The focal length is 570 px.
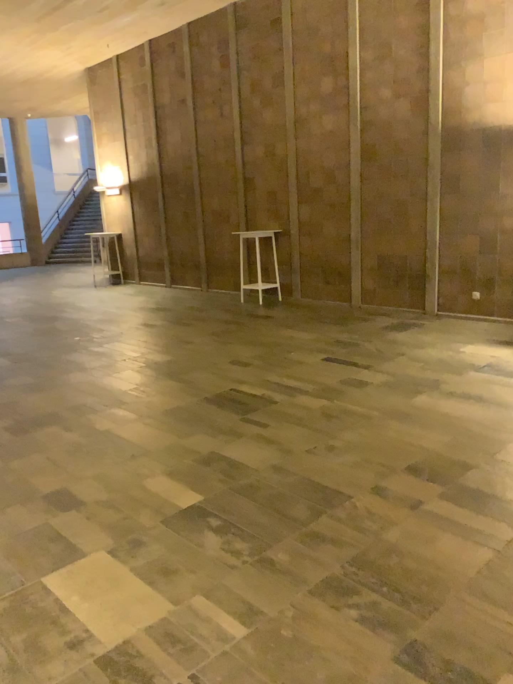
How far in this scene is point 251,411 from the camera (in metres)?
4.39

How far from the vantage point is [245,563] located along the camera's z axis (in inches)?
98.1

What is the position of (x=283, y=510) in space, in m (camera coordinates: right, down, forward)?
(0.14, 0.91, 2.92)

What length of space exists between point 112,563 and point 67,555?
24cm

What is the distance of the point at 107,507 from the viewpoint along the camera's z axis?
3029mm

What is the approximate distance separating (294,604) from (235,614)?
9.2 inches

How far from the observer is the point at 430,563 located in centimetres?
243

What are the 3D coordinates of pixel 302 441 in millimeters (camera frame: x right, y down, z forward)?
(311, 712, 3797)

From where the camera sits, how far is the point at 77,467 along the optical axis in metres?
3.53

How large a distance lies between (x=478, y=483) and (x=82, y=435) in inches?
103

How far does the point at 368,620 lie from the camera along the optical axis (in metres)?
2.12

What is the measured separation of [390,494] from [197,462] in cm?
120

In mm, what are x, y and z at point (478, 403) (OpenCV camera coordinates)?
(1692, 524, 4309)

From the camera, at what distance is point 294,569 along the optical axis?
2.44 meters

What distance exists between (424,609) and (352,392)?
257cm

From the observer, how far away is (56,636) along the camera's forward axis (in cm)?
212

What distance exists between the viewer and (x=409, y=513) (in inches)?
111
